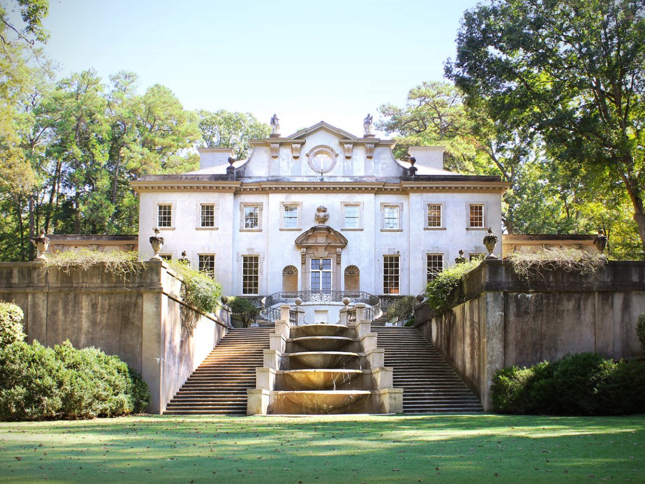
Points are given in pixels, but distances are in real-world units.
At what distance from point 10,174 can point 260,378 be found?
20034 mm

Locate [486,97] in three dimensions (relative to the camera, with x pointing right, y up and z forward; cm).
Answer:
(763, 672, 3539)

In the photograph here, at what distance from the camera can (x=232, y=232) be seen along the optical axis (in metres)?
39.7

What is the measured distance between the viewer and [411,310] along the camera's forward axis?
109 feet

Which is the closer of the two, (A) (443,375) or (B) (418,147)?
(A) (443,375)

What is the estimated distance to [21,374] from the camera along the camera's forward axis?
16208mm

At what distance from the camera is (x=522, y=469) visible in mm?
8442

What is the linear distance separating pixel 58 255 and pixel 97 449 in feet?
37.1

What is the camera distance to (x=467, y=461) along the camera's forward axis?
9.05 m

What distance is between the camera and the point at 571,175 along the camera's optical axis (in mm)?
32714

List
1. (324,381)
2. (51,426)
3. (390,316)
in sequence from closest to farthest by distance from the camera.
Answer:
(51,426) → (324,381) → (390,316)

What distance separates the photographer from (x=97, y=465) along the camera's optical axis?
873cm

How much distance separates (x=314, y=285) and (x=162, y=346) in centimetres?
2036

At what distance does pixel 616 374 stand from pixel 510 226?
31763 mm

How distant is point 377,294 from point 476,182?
310 inches

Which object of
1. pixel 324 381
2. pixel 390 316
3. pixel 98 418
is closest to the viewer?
pixel 98 418

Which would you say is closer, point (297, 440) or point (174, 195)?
point (297, 440)

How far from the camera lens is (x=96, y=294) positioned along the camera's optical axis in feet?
66.3

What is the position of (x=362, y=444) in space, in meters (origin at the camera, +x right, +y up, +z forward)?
(0.59, -2.99, 11.15)

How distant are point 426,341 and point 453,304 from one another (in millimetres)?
3780

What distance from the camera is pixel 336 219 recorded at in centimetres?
4014

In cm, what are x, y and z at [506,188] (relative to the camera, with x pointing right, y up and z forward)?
(978, 283, 4037)

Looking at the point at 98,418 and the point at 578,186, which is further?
the point at 578,186
